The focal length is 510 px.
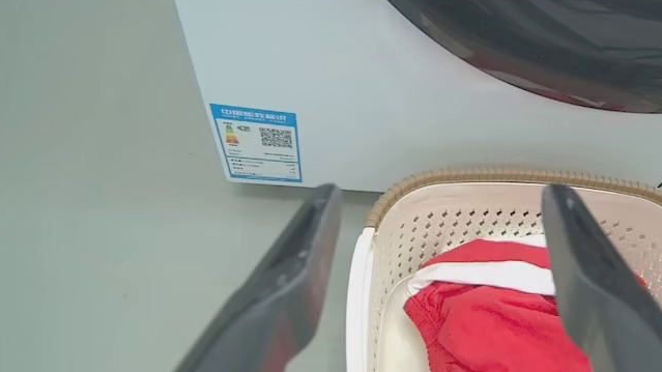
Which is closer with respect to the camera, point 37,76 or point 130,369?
point 130,369

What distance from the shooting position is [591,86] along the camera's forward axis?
334 mm

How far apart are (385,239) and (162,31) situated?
499 millimetres

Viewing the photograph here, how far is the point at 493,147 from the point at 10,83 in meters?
0.583

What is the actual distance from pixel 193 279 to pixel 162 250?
0.049m

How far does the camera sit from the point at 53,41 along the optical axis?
2.398 ft

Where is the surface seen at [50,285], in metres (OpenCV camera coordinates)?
(-0.261, 0.094, 0.535)

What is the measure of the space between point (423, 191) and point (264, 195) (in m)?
0.235

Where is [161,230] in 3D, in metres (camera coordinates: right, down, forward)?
(-0.172, 0.046, 0.571)

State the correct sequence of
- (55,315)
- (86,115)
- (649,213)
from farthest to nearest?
(86,115) → (55,315) → (649,213)

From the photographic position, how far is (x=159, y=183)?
60.6cm

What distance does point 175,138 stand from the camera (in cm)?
64.3

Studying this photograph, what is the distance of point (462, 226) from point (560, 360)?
14.0 cm

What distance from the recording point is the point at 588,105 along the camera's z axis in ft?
1.137

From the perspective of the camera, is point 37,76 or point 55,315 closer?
point 55,315

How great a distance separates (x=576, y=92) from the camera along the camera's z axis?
0.341 meters

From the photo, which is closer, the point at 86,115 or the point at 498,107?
the point at 498,107

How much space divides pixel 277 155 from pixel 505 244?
240 millimetres

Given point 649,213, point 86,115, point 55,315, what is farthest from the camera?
point 86,115

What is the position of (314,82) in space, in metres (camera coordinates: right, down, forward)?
(-0.012, -0.086, 0.434)

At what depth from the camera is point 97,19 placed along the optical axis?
0.759 m

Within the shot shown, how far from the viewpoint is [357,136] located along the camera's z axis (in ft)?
1.579

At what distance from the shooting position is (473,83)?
399mm
